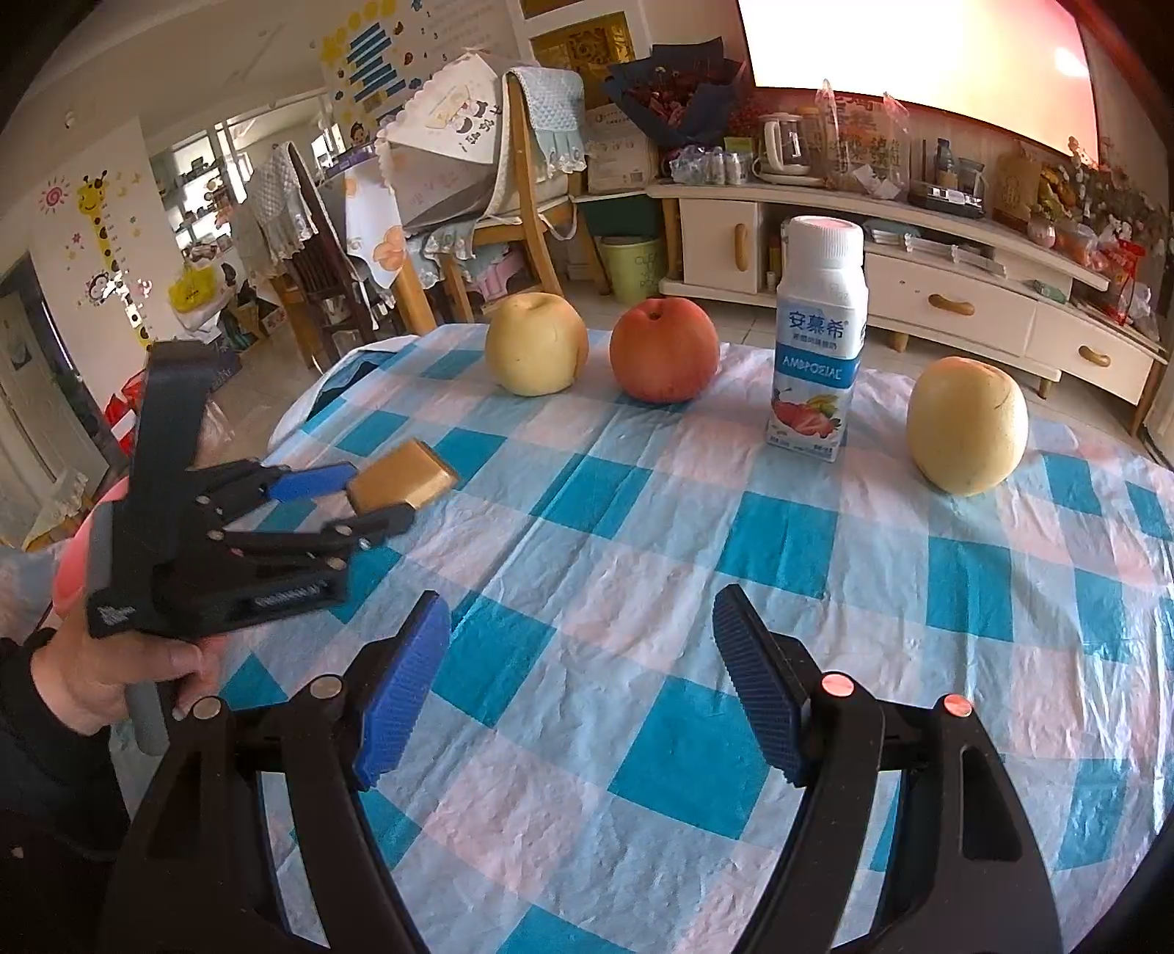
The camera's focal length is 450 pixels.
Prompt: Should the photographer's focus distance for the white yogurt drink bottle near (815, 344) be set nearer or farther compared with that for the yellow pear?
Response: nearer

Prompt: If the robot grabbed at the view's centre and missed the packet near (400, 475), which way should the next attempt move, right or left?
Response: left

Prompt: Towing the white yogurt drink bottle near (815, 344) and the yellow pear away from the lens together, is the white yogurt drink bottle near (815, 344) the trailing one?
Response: yes

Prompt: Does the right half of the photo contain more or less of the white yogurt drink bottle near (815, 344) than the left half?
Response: more

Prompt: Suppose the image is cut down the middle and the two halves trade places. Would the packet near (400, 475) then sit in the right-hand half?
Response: yes

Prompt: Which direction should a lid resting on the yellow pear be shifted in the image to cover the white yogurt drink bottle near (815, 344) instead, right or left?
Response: right

